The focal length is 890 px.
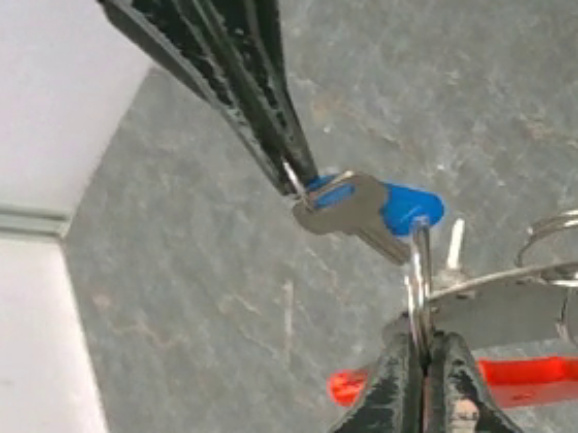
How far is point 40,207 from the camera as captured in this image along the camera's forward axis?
3.695 feet

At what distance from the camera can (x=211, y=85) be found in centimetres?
21.7

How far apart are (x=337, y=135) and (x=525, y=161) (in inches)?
7.50

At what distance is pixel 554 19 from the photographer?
20.53 inches

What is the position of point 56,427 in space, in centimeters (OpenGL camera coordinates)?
(-23.3, -21.9, -96.2)

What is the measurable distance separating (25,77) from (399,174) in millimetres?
508

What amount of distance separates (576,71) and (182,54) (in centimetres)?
35.1

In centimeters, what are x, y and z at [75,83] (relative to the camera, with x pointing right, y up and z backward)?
(-22.0, 14.1, -100.3)

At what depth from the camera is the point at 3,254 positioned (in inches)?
42.97

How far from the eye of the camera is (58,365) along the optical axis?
1.02 meters

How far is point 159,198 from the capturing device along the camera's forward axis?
0.91m

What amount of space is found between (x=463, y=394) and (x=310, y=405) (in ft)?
1.88

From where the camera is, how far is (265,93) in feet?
0.72

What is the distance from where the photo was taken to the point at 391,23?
64.9 centimetres

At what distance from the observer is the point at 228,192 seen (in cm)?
80.8

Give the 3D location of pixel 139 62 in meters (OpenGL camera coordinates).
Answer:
(-0.155, 0.165, -1.009)
